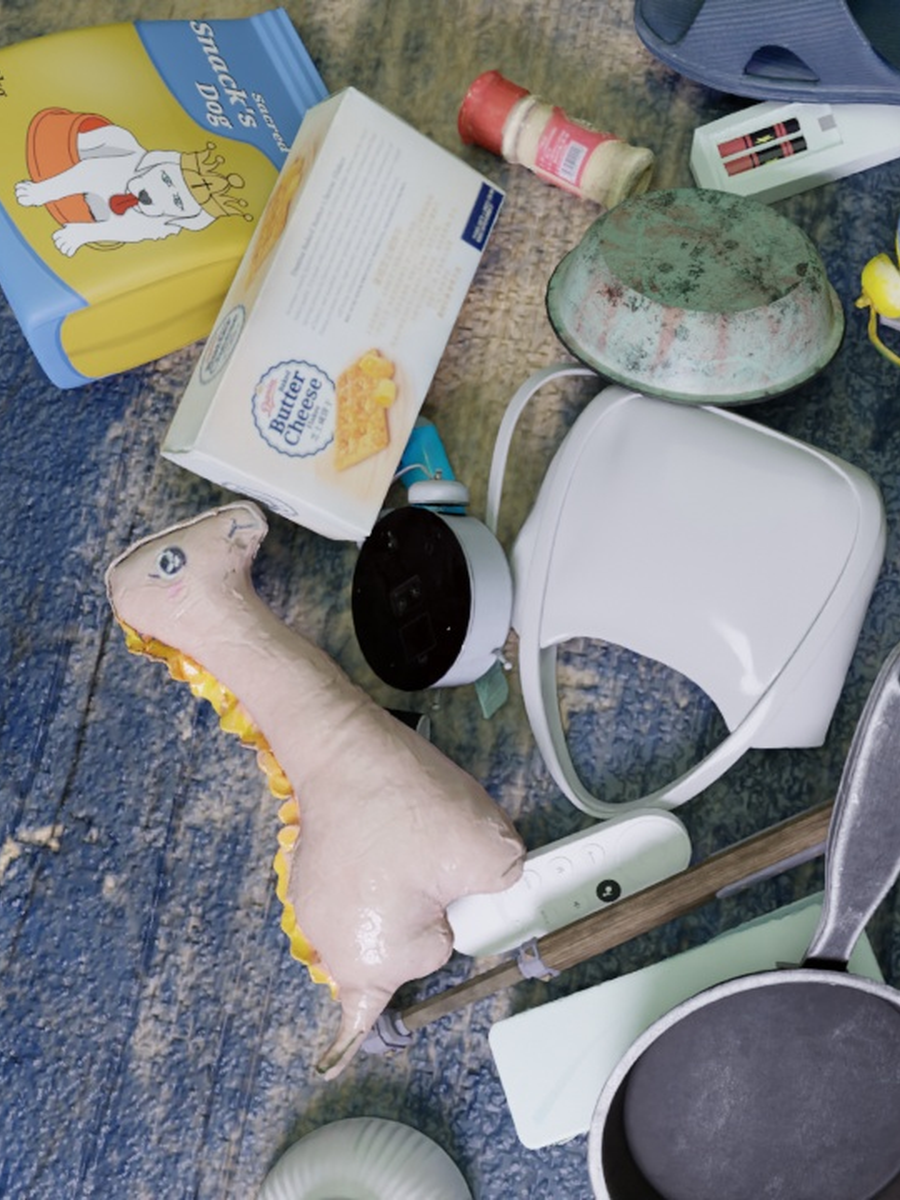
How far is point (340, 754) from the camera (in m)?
0.729
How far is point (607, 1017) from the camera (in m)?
0.735
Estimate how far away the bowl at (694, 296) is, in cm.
78.6
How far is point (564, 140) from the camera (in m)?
0.822
